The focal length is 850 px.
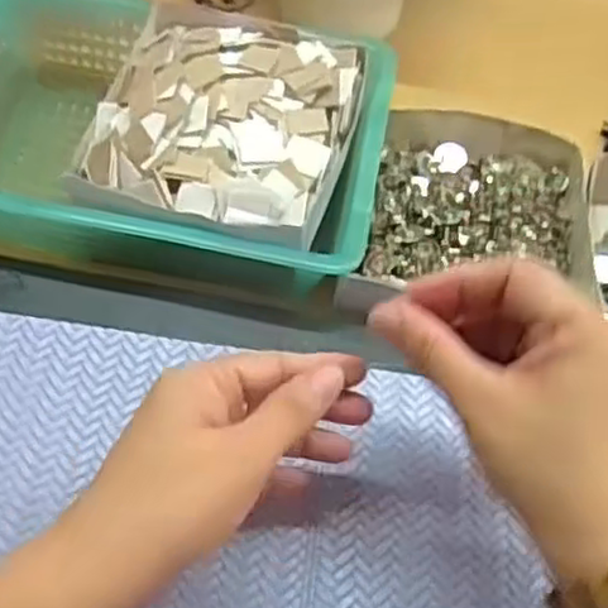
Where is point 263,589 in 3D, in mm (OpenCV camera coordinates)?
(-18, 124, 358)

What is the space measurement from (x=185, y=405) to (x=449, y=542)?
0.151 m

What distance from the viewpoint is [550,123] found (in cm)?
57.4

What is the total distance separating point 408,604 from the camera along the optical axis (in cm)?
36.4

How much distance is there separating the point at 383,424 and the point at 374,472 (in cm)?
2.5

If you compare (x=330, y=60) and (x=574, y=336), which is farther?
(x=330, y=60)

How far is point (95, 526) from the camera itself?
27.8cm

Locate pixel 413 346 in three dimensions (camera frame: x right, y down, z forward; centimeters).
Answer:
(4.2, 1.7, 33.2)

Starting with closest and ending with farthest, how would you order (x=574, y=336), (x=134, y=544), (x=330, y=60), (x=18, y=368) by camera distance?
(x=134, y=544), (x=574, y=336), (x=18, y=368), (x=330, y=60)

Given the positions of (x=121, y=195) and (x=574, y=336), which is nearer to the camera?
(x=574, y=336)

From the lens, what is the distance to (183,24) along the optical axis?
0.502m

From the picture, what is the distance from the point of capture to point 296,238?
0.430 m

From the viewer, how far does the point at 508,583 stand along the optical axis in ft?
1.234

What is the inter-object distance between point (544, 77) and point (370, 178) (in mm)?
202

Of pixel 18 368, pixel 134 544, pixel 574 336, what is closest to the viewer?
pixel 134 544

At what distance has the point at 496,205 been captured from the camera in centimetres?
51.6

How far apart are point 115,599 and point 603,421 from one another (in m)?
0.183

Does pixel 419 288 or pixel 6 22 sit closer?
pixel 419 288

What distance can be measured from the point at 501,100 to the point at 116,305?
0.300m

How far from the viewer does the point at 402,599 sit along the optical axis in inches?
14.37

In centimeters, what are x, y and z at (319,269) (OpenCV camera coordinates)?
(0.7, -1.6, 42.9)

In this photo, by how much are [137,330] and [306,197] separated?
109 mm

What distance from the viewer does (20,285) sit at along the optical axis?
1.436 ft
